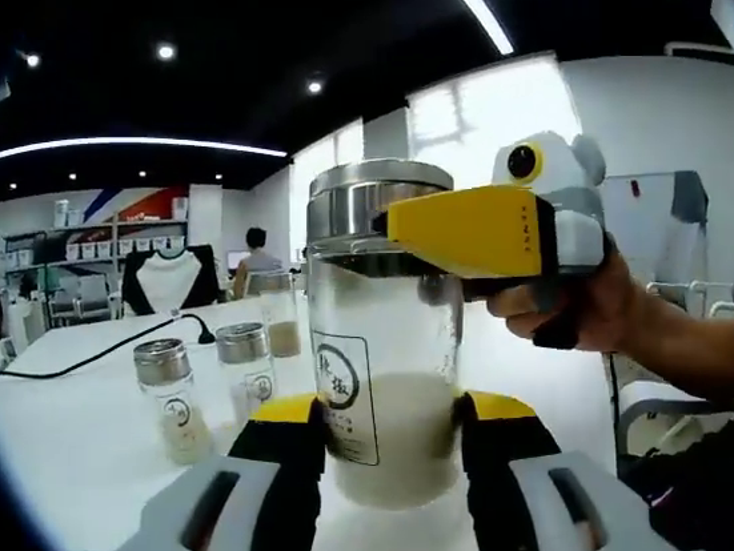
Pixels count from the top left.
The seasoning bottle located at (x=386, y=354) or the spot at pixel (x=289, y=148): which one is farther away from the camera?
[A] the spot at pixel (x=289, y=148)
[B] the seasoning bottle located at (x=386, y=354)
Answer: A
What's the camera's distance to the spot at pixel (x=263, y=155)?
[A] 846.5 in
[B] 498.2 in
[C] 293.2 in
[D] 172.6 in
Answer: D
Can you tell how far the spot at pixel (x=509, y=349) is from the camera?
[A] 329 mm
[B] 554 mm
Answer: A
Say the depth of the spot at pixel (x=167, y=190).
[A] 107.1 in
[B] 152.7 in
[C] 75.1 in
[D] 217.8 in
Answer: B
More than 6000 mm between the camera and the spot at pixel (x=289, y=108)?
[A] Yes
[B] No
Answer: B
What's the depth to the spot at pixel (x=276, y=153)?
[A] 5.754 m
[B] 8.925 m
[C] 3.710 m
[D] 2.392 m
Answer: C
